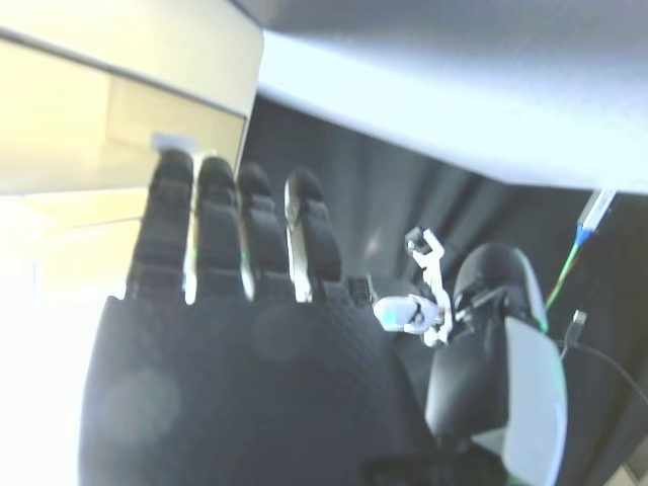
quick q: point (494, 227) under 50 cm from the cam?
No
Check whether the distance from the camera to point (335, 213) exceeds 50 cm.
Yes
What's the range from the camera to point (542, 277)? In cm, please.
87.7 cm
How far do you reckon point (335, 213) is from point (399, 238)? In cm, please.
18.3 cm
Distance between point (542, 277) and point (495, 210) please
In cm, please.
22.9 cm
